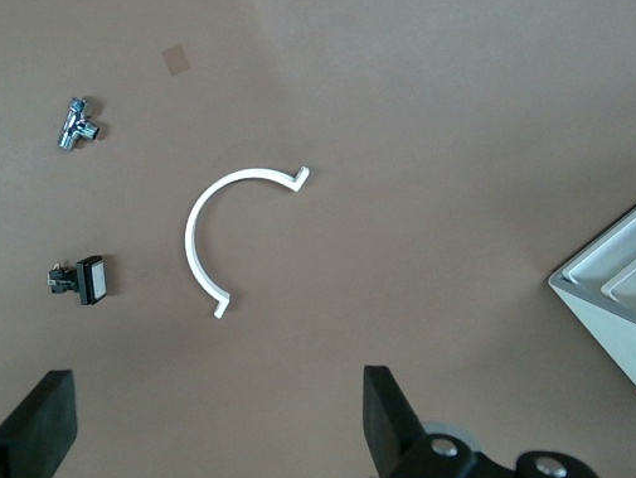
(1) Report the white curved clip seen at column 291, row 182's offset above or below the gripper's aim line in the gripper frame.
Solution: Nudge it 4.1 cm up.
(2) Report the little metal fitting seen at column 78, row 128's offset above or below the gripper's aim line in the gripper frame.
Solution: Nudge it 10.1 cm up.
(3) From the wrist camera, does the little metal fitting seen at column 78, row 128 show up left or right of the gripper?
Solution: Left.
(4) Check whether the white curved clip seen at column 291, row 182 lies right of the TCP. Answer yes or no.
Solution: yes
